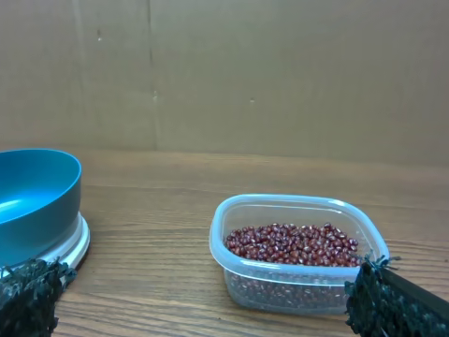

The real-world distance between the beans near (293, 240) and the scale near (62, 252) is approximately twenty-four centimetres.
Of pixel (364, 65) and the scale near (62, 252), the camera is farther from pixel (364, 65).
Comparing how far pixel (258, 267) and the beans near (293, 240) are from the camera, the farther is the beans near (293, 240).
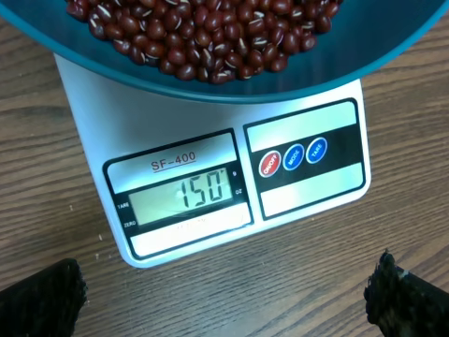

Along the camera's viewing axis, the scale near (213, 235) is seventeen centimetres out.
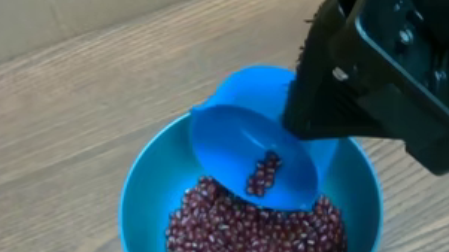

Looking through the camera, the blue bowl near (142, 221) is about thirty-three centimetres away.
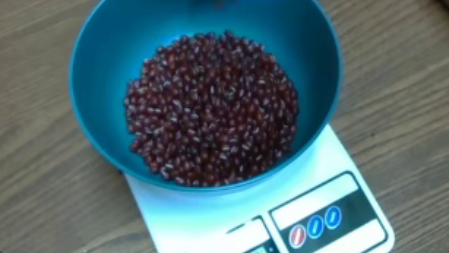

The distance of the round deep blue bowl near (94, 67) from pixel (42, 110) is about eleven centimetres.
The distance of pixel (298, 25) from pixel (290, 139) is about eight centimetres.
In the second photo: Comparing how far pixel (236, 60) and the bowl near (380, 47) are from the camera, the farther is pixel (236, 60).
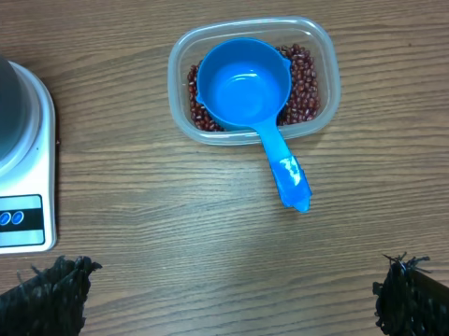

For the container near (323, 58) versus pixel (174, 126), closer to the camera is the container near (323, 58).
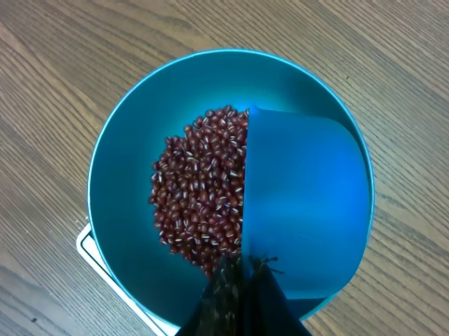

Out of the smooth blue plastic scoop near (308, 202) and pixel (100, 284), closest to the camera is the smooth blue plastic scoop near (308, 202).
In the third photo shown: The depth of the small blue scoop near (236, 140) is thirty centimetres.
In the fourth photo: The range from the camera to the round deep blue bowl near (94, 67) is thirty-two centimetres.
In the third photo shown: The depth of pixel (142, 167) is thirty-four centimetres.
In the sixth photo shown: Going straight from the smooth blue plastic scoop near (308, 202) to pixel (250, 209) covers two centimetres.
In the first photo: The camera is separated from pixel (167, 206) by forty-five centimetres.
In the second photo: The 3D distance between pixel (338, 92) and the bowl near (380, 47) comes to seven centimetres.
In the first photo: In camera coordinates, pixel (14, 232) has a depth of twenty-five centimetres.
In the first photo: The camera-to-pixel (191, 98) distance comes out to fifty-nine centimetres.
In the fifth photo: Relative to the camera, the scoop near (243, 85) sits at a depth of thirty-three centimetres.
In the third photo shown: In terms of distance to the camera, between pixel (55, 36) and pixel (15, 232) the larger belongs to pixel (55, 36).
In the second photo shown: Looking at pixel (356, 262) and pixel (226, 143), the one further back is pixel (356, 262).
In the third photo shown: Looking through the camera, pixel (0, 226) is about forty-three centimetres away.
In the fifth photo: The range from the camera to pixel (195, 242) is thirty-four centimetres.
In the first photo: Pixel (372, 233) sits twenty-nine centimetres from the camera.
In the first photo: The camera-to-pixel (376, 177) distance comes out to fifty-five centimetres.
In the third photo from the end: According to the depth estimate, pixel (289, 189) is thirty-four centimetres from the camera.
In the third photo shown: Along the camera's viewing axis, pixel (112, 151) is forty-seven centimetres out.
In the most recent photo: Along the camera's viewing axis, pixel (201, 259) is twenty-three centimetres out.
